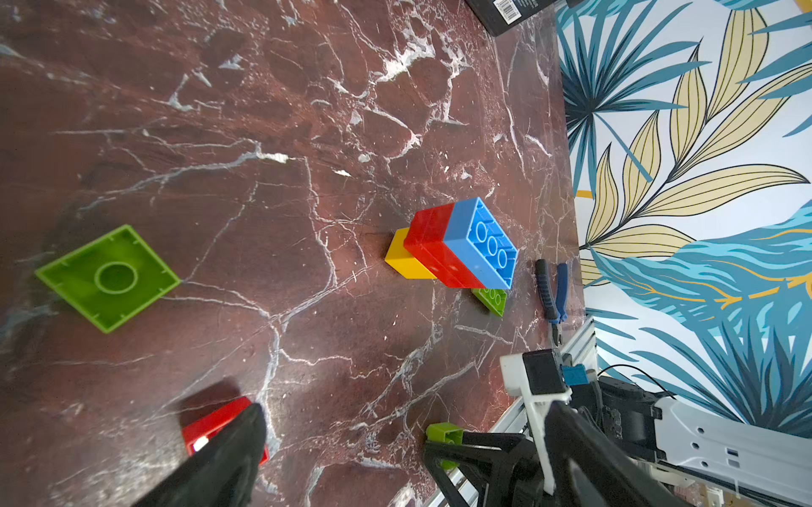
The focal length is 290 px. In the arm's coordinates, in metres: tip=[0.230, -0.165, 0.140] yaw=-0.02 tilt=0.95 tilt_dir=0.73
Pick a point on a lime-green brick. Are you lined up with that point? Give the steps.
Lime-green brick: at (111, 277)
Spot straight below the gripper: (264, 355)
Offset right in the picture: about -0.073 m
Offset up in the picture: about 0.045 m
Picture right, in the arm's axes = (cos(yaw), sin(yaw)) = (cos(-0.02), sin(-0.02)) = (1.000, -0.020)
Picture up, in the arm's axes = (-sin(yaw), cos(yaw)) = (0.020, 1.000)
Move = offset right * picture right + offset up * picture up = -0.073 * (1.000, -0.020) + 0.045 * (0.020, 1.000) = (-0.072, 0.046) m
Goal = tip + move = (0.230, -0.165) + (-0.072, 0.046) = (0.158, -0.119) m
Distance to move = sqrt((-0.072)^2 + 0.046^2) = 0.085 m
Lined up (within 0.02 m)? 0.085 >= 0.02, so no
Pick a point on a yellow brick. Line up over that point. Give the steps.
Yellow brick: at (401, 259)
Spot straight below the gripper: (264, 355)
Offset right in the picture: about 0.098 m
Offset up in the picture: about 0.062 m
Picture right, in the arm's axes = (cos(yaw), sin(yaw)) = (cos(-0.02), sin(-0.02)) = (1.000, -0.020)
Picture up, in the arm's axes = (-sin(yaw), cos(yaw)) = (0.020, 1.000)
Move = offset right * picture right + offset up * picture up = 0.098 * (1.000, -0.020) + 0.062 * (0.020, 1.000) = (0.099, 0.060) m
Goal = tip + move = (0.230, -0.165) + (0.099, 0.060) = (0.329, -0.105) m
Distance to move = sqrt(0.099^2 + 0.060^2) = 0.116 m
Already lined up (within 0.02 m)? 0.116 >= 0.02, so no
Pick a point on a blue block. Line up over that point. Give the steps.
Blue block: at (475, 238)
Spot straight below the gripper: (264, 355)
Offset right in the picture: about 0.093 m
Offset up in the picture: about 0.070 m
Picture right, in the arm's axes = (cos(yaw), sin(yaw)) = (cos(-0.02), sin(-0.02)) = (1.000, -0.020)
Picture up, in the arm's axes = (-sin(yaw), cos(yaw)) = (0.020, 1.000)
Move = offset right * picture right + offset up * picture up = 0.093 * (1.000, -0.020) + 0.070 * (0.020, 1.000) = (0.094, 0.068) m
Goal = tip + move = (0.230, -0.165) + (0.094, 0.068) = (0.324, -0.097) m
Distance to move = sqrt(0.094^2 + 0.068^2) = 0.116 m
Already lined up (within 0.02 m)? 0.116 >= 0.02, so no
